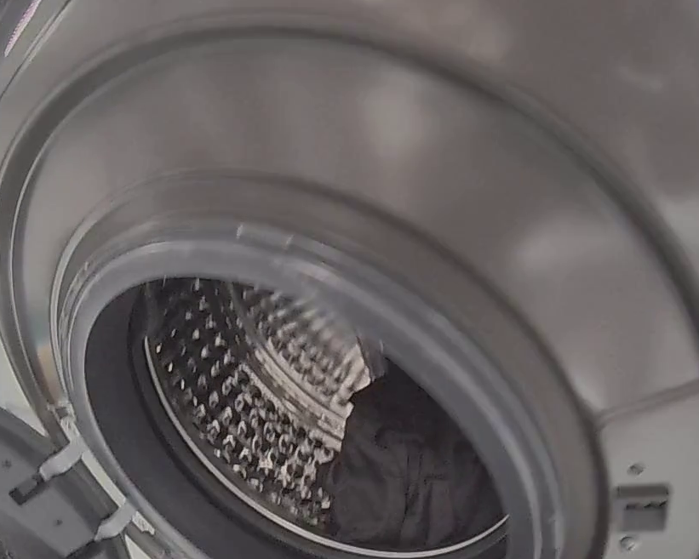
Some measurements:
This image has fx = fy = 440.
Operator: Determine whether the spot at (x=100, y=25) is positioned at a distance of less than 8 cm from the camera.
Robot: no
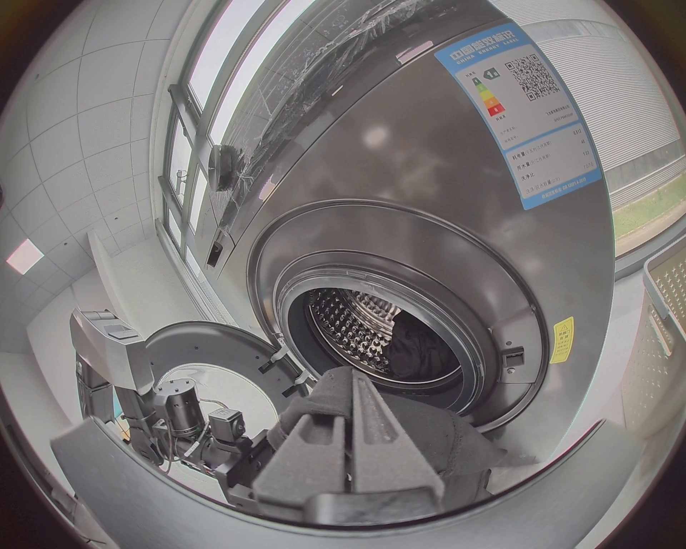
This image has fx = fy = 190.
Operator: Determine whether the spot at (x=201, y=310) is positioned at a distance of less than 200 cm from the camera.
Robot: no
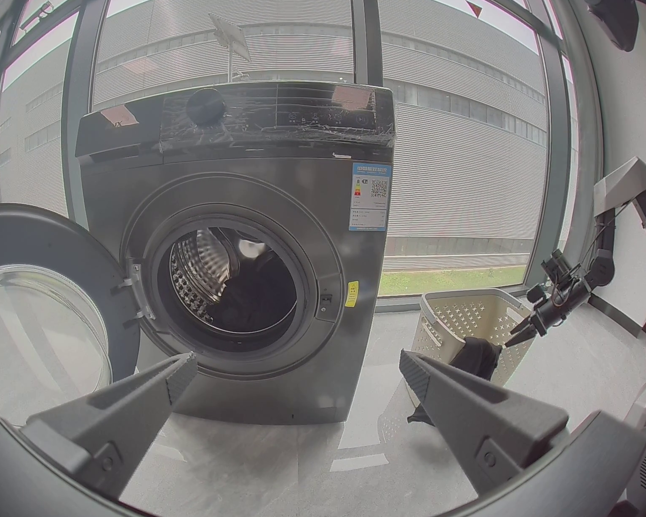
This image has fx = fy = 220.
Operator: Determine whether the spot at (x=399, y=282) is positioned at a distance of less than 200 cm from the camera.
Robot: yes
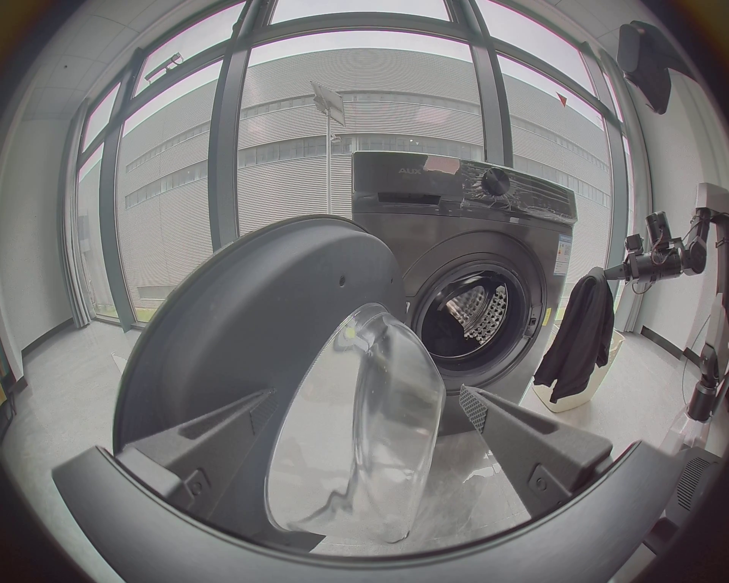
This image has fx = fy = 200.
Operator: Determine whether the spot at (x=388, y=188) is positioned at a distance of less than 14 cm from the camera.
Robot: no
